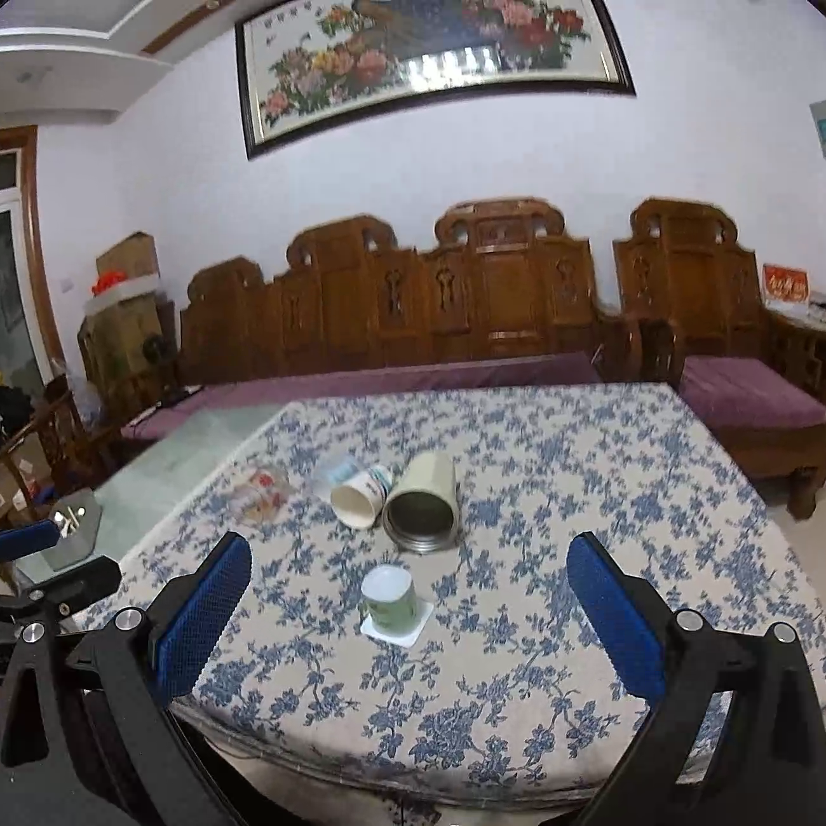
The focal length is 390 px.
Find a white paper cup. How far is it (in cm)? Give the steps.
Position in the image: (356, 500)
Edges: (337, 517), (392, 481)
Size in the image = √((392 - 337)² + (517 - 481)²) = 66 px
Real size ≈ 9.5 cm
Distance = focal length × real size / size in the image = 390 × 9.5 / 66 = 56.1 cm
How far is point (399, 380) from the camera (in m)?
1.445
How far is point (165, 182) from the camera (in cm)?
165.4
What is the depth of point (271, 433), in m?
0.890
